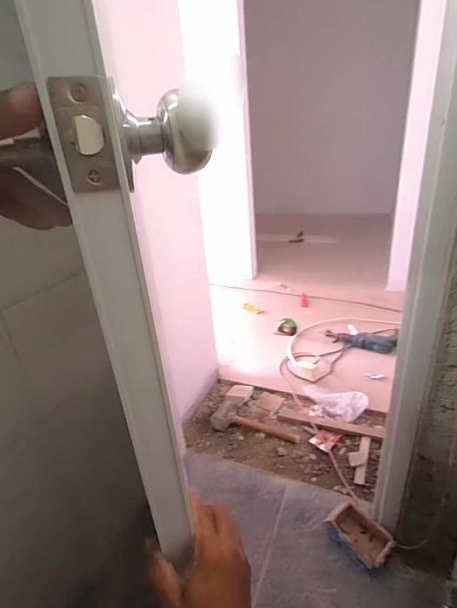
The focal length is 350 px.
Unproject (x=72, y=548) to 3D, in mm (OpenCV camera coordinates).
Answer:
(-345, 541, 772)

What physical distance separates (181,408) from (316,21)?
2.522 meters

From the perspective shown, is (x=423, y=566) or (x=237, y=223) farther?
(x=237, y=223)

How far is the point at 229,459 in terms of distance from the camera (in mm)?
1168

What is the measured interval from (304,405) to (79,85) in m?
1.325

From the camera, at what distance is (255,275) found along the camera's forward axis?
8.126 ft

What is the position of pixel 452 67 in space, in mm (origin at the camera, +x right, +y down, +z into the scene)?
(306, -323, 476)

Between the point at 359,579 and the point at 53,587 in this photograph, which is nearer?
the point at 53,587

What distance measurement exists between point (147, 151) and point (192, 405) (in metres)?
1.149

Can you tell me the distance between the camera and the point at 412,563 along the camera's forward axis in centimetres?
83.6

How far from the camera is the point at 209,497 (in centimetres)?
104.6

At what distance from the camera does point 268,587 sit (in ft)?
2.751

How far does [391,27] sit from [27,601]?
283.3cm

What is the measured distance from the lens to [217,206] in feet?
7.668

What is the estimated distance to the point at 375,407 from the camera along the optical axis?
127.8 cm

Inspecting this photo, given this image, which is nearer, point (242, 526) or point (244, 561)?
point (244, 561)

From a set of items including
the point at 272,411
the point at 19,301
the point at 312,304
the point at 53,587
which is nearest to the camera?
the point at 19,301

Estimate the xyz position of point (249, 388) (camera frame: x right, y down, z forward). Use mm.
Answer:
(85, 335, 1387)

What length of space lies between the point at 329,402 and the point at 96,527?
871mm

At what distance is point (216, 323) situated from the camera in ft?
6.184

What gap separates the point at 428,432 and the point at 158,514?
1.994 ft

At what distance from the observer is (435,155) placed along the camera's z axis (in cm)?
54.1

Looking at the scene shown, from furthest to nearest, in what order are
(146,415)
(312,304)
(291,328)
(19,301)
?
(312,304) → (291,328) → (19,301) → (146,415)
